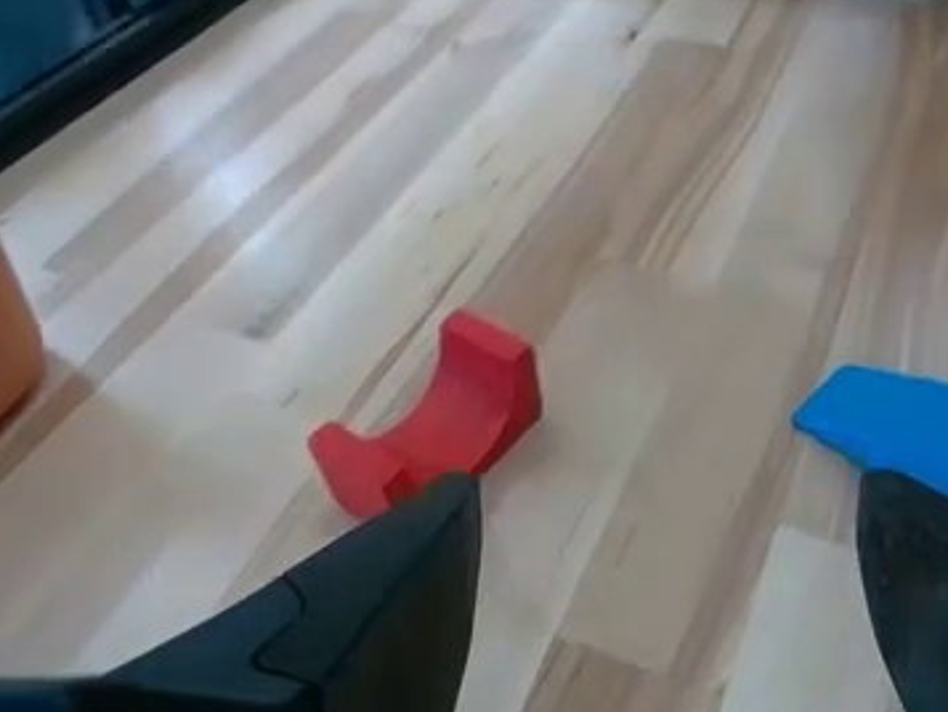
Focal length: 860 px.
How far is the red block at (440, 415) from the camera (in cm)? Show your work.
True size ~ 6.7 cm
Edge pixels: (338, 503), (526, 343)
Size in pixels = sqrt((526 - 338)**2 + (503 - 343)**2) = 247 px
Depth = focal length * true size / size in pixels = 860 * 6.7 / 247 = 23.3 cm
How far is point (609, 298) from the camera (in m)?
0.30
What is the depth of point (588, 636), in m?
0.21
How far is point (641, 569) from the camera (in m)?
0.22
